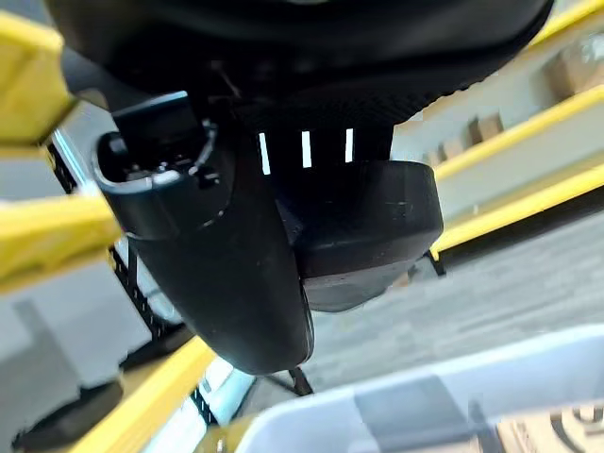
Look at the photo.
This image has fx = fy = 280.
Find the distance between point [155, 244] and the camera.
Close to 7 cm.
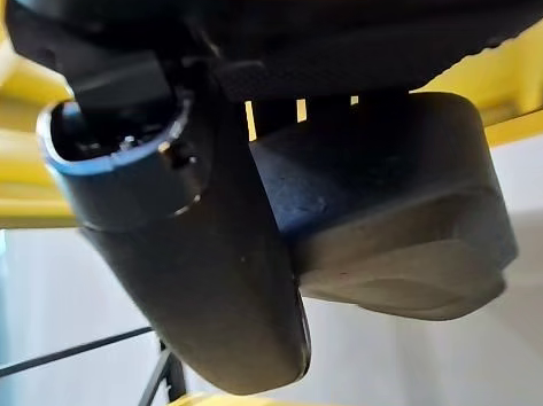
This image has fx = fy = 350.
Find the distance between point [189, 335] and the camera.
Close to 8 cm.
